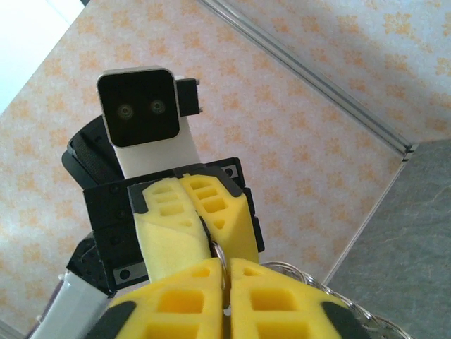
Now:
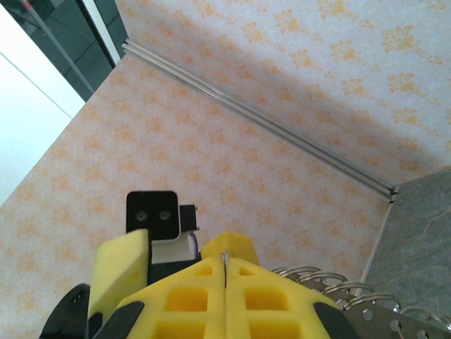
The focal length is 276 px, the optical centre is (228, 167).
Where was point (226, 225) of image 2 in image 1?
hidden
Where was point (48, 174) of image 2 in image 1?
[42, 92]
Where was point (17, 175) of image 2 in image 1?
[18, 86]
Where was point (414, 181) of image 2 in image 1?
[436, 142]
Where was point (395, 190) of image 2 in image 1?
[412, 148]
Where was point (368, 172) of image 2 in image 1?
[387, 126]
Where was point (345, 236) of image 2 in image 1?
[348, 189]
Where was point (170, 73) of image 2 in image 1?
out of view
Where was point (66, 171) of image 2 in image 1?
[62, 91]
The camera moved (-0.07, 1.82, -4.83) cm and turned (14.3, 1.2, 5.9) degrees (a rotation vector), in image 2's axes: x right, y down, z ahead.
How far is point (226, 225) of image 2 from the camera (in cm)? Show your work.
In image 1: hidden, so can't triangulate
Depth by eye ~ 78.6 cm
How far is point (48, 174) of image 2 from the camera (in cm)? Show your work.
In image 1: (42, 92)
Lens distortion: small
With the camera's turn undone = (42, 92) rotated by (-14.3, -1.2, -5.9) degrees = (36, 181)
Disparity in x = 36 - 48 = -12 px
Pixels from centre = 36 - 228 = -192 px
Depth = (focal length * move right - pixels from centre * move ahead) / disparity = (276 * (-0.07) - (-192) * (-4.83)) / (-12) = (-19.32 - 927.36) / (-12) = -946.68 / (-12) = 78.9 cm
